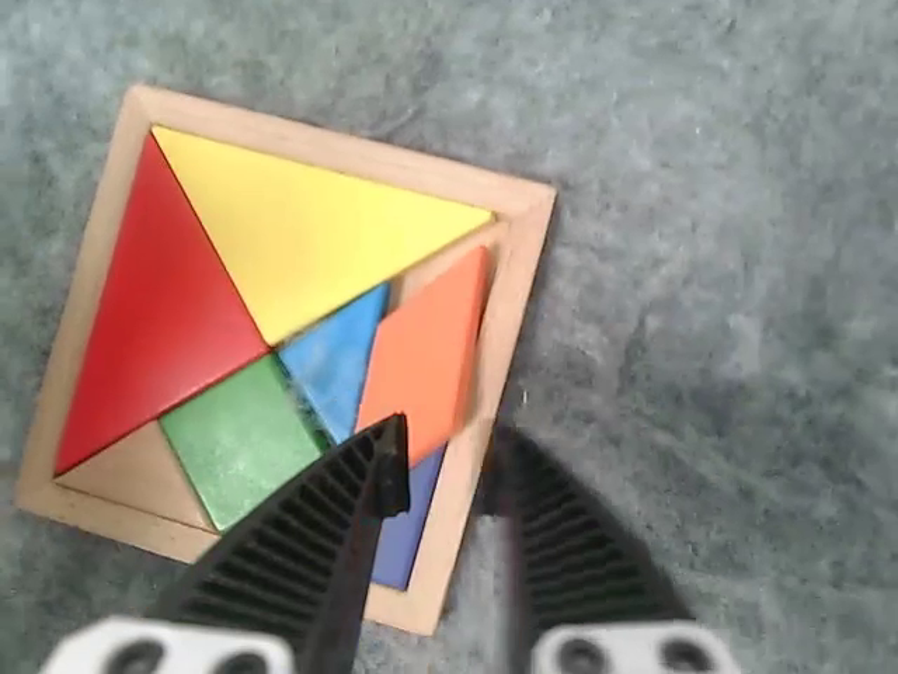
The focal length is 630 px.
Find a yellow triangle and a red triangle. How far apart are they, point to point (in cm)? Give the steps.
Yellow triangle: pixel (302, 233), depth: about 16.8 cm
Red triangle: pixel (155, 323), depth: about 17.2 cm
Offset in the image plane: about 4.7 cm
Depth offset = 17.2 - 16.8 = 0.4 cm
Straight-line distance = sqrt(offset in the image plane^2 + depth offset^2) = sqrt(4.7^2 + 0.4^2) = 4.7 cm
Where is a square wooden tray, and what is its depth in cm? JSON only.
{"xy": [508, 301], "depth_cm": 16.4}
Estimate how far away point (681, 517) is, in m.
0.168
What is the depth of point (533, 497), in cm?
10.5
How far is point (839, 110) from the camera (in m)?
0.166
